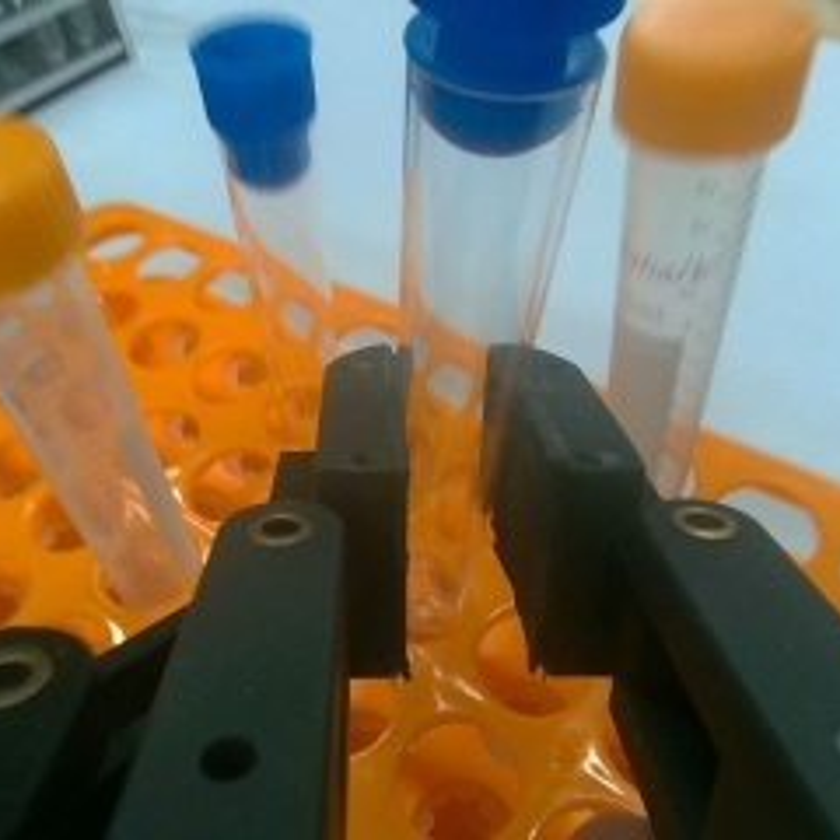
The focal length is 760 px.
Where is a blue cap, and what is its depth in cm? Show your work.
Pixel: (250, 50)
Edge pixels: (209, 106), (313, 98)
Size in pixels = √((313 - 209)² + (106 - 98)²) = 104 px
Physical size ≈ 1.4 cm
Depth = focal length × physical size / size in pixels = 760 × 1.4 / 104 = 10.2 cm
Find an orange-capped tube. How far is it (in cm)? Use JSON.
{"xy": [715, 54], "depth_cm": 7.9}
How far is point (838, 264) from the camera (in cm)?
24.9
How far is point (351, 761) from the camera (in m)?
0.114
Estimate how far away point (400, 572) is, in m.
0.082
